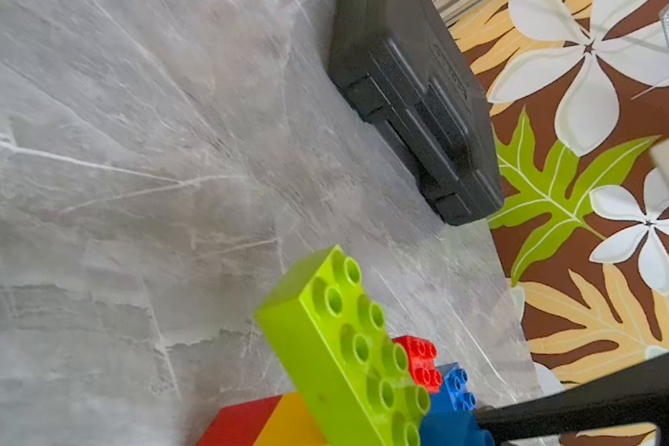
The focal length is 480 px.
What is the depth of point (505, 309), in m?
0.606
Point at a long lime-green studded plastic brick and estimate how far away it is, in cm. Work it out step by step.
Pixel: (321, 319)
Edges: (303, 397), (396, 343)
Apparent size = √((396 − 303)² + (397 − 343)²) = 108 px
Real size ≈ 3.4 cm
Depth = focal length × real size ÷ apparent size = 480 × 3.4 ÷ 108 = 15.1 cm
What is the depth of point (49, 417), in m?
0.163
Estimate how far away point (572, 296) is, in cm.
65.8
